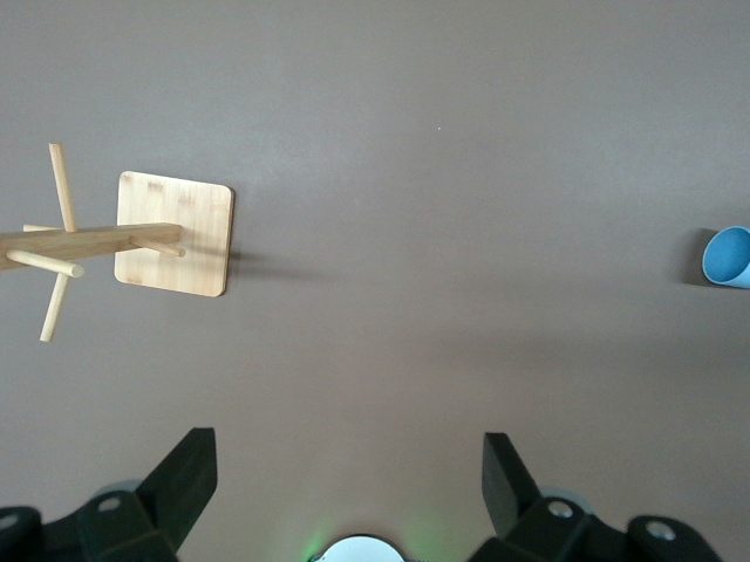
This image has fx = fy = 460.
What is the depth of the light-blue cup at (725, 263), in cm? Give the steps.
Actual size ≈ 7.6 cm
Edges: (725, 228), (725, 285)
Size in the image = 285 - 228 = 57 px
Distance = focal length * actual size / size in the image = 460 * 7.6 / 57 = 61.3 cm
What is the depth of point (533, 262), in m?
0.64
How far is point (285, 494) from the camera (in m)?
0.71
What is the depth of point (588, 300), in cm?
64.8
